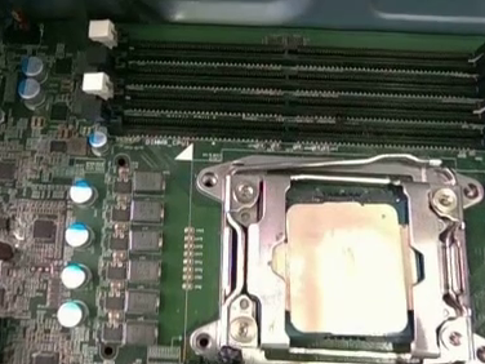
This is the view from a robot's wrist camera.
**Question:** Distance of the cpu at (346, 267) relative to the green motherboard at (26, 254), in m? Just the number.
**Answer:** 0.111

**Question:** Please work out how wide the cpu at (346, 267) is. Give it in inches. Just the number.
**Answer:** 1.6

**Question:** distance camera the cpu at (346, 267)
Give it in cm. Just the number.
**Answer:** 17.0

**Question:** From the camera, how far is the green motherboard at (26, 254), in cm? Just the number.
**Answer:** 18.2

